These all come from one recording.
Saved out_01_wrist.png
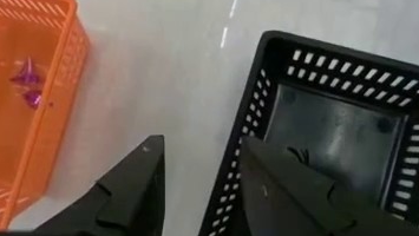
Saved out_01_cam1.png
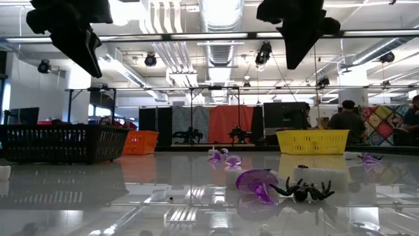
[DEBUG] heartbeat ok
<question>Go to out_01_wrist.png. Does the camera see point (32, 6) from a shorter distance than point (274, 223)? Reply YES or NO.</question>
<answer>NO</answer>
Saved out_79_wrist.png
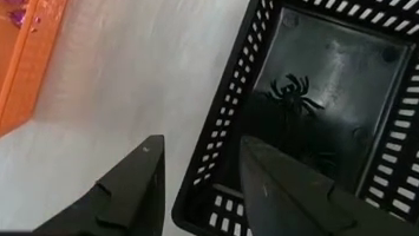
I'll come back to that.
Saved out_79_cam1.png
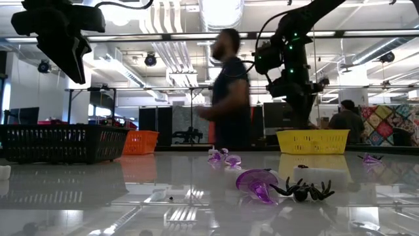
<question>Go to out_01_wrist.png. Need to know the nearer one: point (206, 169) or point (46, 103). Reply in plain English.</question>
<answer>From the camera's viewpoint, the closer of point (206, 169) and point (46, 103) is point (46, 103).</answer>
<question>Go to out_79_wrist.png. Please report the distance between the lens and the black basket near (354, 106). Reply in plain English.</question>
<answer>The range from the camera to the black basket near (354, 106) is 24.4 cm.</answer>
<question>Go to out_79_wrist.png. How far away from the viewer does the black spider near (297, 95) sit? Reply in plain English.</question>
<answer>The depth of the black spider near (297, 95) is 24.6 cm.</answer>
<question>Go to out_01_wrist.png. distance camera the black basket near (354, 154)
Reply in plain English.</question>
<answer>The black basket near (354, 154) has a depth from the camera of 25.6 cm.</answer>
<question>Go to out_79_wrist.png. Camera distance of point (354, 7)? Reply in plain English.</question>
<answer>The depth at point (354, 7) is 22.7 cm.</answer>
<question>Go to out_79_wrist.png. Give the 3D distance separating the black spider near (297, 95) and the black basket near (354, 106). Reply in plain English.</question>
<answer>The estimated distance from the black basket near (354, 106) to the black spider near (297, 95) is 3.5 cm.</answer>
